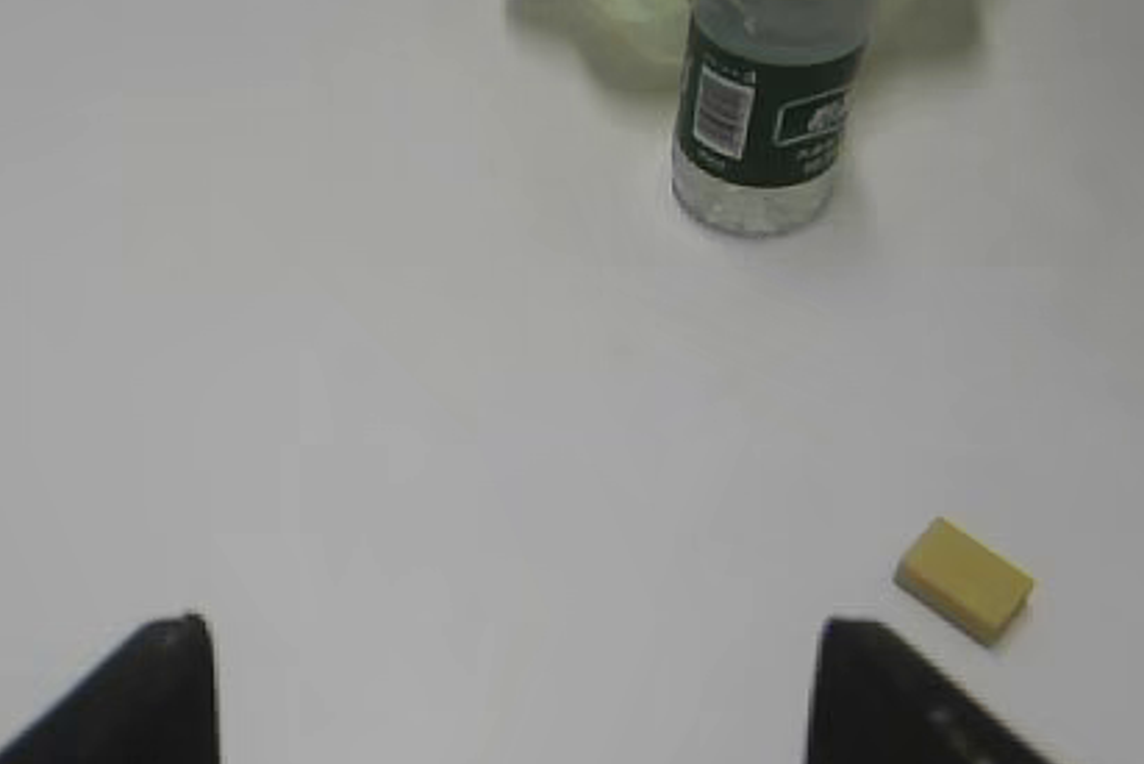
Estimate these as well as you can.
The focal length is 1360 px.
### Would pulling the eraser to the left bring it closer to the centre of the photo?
Yes.

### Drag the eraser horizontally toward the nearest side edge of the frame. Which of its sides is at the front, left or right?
Right.

